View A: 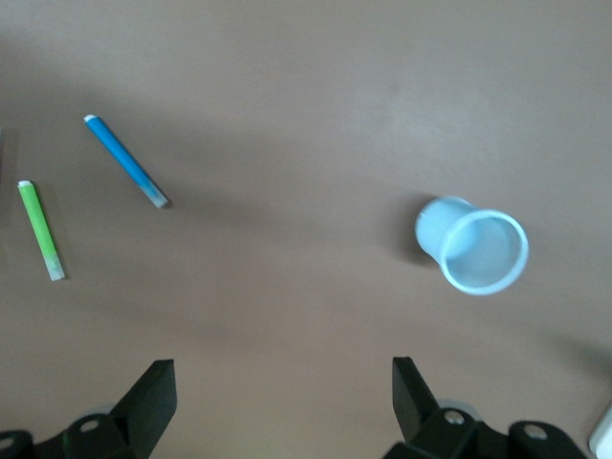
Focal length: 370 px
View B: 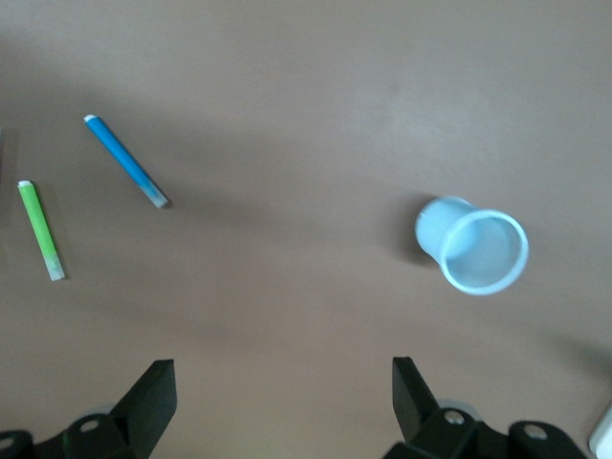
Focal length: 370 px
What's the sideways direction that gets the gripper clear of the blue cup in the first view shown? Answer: left
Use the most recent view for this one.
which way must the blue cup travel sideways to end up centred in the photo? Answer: left
